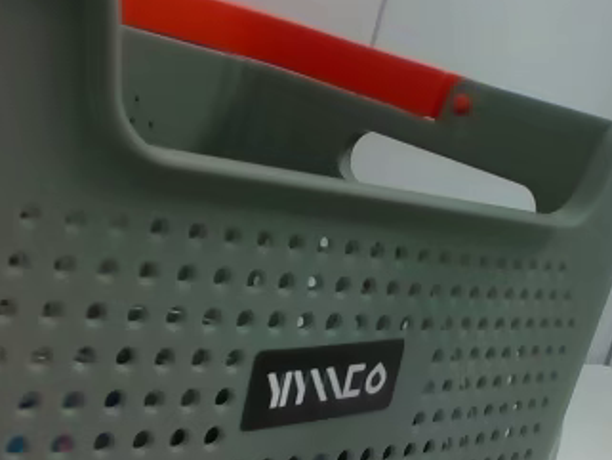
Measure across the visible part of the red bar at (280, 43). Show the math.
True size ≈ 2.2 cm
Edges: (274, 65), (288, 22)
Size in pixels = √((288 − 274)² + (65 − 22)²) = 45 px
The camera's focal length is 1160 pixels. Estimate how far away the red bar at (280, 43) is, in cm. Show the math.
Distance from the camera = focal length × true size / size in pixels = 1160 × 2.2 / 45 = 56.7 cm
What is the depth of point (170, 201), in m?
0.253
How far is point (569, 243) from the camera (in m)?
0.386
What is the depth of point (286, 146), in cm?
55.8
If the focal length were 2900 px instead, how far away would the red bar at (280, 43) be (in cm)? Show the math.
Distance from the camera = focal length × true size / size in pixels = 2900 × 2.2 / 45 = 141.8 cm
